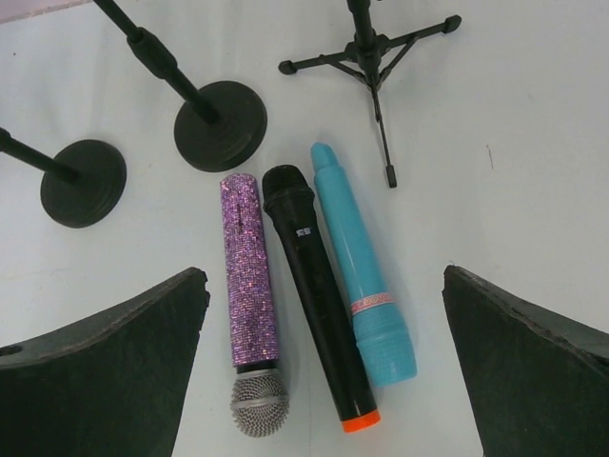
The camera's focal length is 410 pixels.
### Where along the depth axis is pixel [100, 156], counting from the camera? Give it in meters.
0.495

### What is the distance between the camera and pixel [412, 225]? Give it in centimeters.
38.3

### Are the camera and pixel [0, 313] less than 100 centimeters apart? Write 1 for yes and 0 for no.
1

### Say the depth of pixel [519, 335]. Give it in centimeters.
8.9

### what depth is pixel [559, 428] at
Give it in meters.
0.074

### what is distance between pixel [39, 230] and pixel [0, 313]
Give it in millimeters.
103

